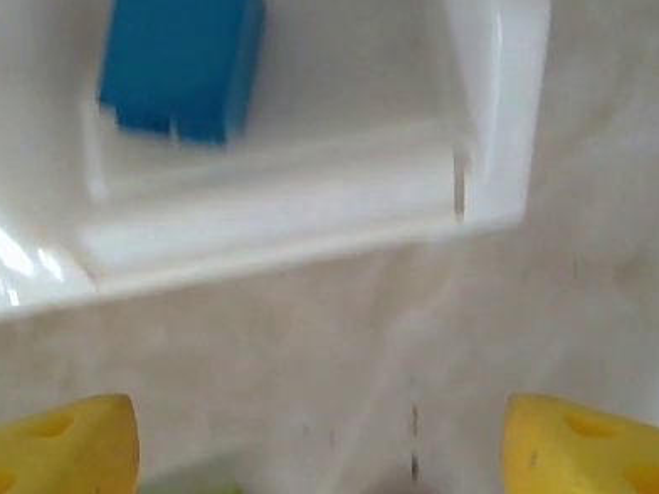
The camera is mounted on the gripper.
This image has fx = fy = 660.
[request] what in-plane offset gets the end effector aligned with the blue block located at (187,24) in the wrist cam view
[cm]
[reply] 3.1 cm left; 3.7 cm up
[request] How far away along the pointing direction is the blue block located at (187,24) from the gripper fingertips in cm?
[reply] 9.0 cm
